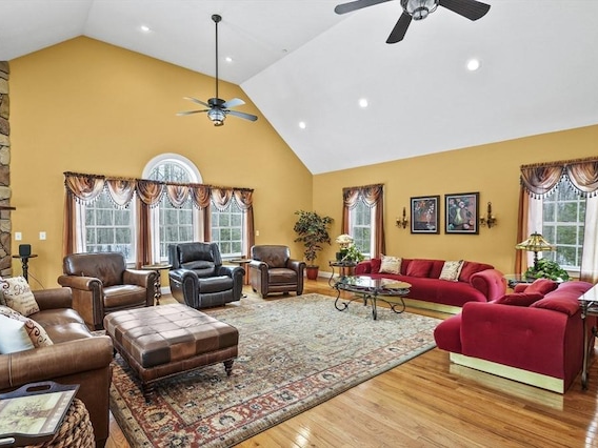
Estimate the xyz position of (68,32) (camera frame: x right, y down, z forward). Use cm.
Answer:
(-363, -303, 521)

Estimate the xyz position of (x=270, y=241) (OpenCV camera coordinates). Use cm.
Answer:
(-72, 43, 829)

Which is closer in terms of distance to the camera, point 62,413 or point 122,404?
point 62,413

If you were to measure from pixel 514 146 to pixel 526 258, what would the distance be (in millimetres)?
1876

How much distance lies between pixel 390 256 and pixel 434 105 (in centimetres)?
316

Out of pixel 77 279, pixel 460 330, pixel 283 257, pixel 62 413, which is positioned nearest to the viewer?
pixel 62 413

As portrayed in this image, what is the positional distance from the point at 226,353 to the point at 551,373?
265 cm

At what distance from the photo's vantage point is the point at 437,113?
19.8ft

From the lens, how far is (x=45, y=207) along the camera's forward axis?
5311 mm

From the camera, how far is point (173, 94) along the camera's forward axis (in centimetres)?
669

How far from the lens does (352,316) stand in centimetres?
503

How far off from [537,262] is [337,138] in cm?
457

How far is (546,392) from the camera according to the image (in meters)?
2.77

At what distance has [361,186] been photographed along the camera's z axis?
8033mm

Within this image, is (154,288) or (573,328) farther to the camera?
(154,288)

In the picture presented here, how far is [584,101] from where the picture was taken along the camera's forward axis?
4.85m

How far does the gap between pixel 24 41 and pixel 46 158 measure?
1669 millimetres

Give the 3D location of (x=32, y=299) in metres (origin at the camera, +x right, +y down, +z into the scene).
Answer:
(-2.57, 0.72, 3.17)

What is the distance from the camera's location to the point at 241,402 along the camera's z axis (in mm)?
2579

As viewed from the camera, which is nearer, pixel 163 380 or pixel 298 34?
pixel 163 380

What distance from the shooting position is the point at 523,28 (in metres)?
4.28

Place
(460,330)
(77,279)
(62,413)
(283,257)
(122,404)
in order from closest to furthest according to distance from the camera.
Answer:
(62,413)
(122,404)
(460,330)
(77,279)
(283,257)

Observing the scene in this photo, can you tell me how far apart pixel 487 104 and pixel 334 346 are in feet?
14.9
